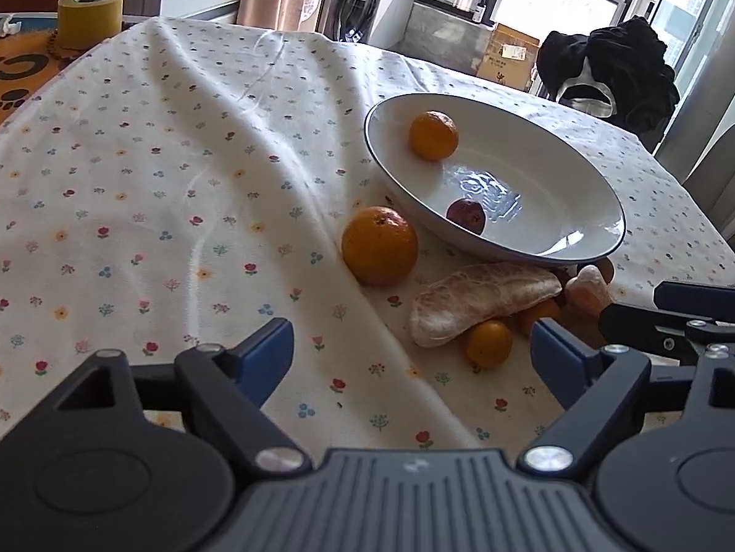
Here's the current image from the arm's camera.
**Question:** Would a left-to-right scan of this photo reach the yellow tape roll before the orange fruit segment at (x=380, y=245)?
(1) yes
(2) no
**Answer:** 1

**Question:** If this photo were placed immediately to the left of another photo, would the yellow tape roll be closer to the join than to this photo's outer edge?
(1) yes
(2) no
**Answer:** 2

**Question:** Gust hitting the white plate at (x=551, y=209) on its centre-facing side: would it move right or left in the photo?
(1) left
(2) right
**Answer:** 2

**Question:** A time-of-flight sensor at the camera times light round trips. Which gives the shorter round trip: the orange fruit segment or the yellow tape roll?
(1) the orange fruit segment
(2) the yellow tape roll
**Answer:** 1

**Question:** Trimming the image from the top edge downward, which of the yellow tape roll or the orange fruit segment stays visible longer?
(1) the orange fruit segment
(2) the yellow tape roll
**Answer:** 1

